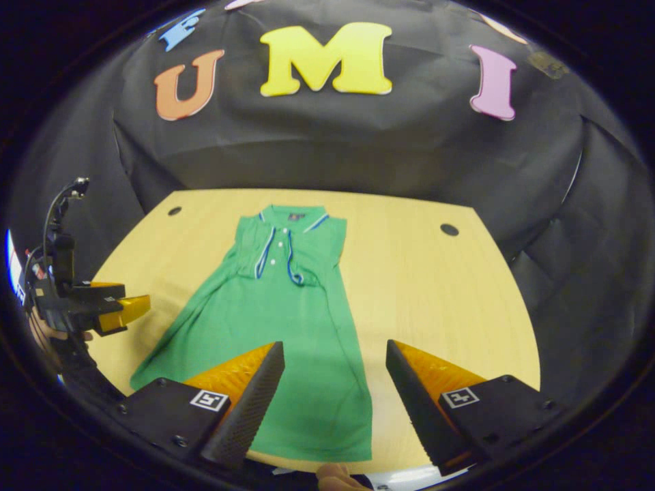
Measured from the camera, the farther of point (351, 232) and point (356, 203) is point (356, 203).
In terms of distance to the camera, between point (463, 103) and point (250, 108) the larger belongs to point (250, 108).
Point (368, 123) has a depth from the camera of 0.49 metres.
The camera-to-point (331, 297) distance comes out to 0.36 metres.
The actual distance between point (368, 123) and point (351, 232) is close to 0.34 metres.
